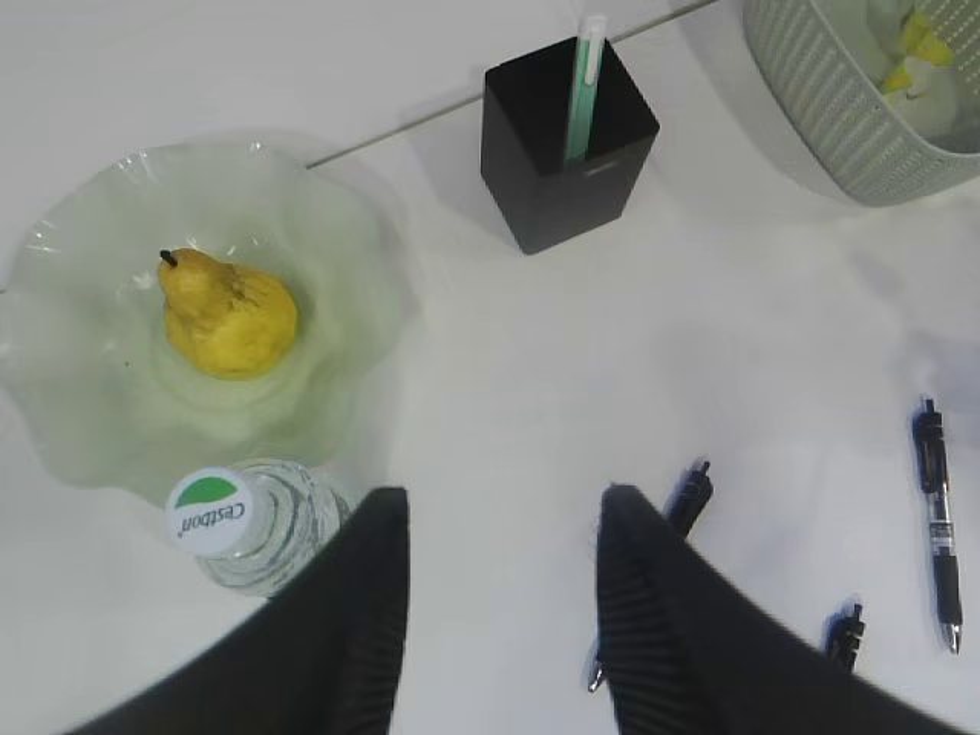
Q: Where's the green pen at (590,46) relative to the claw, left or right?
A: right
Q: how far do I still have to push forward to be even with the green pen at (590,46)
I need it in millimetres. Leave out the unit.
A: 351
